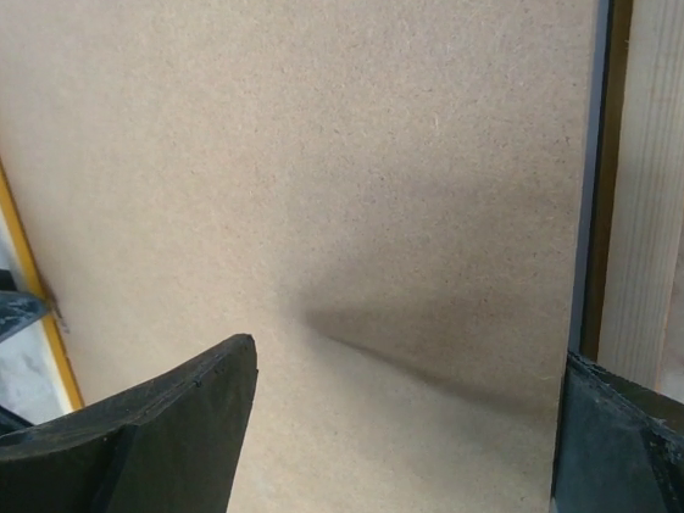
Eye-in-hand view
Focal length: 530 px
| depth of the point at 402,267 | 17.4 cm. |
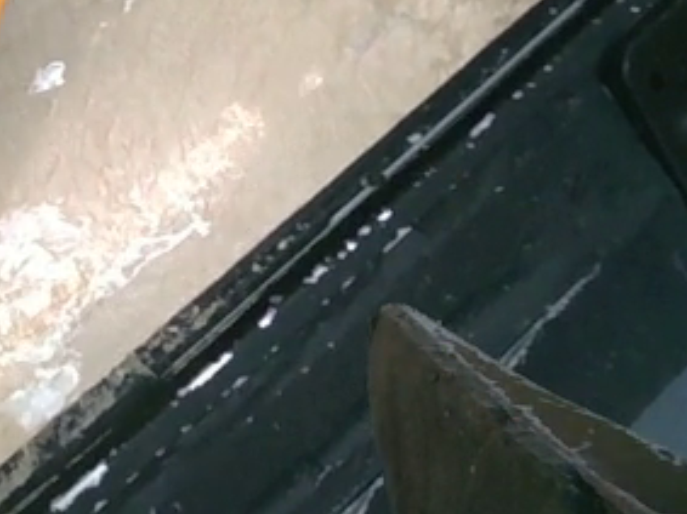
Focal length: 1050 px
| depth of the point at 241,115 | 28.2 cm. |
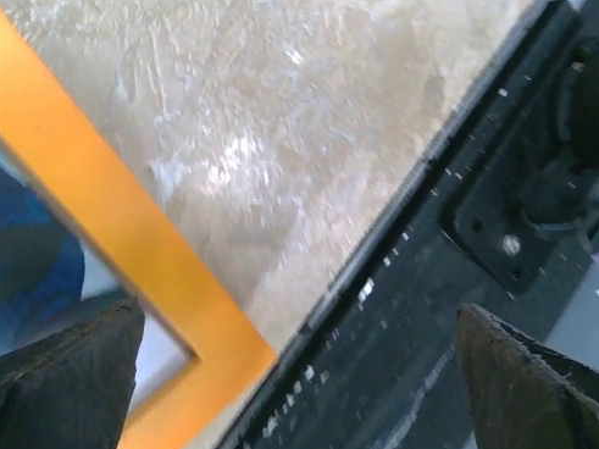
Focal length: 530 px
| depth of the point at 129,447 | 17.5 cm. |
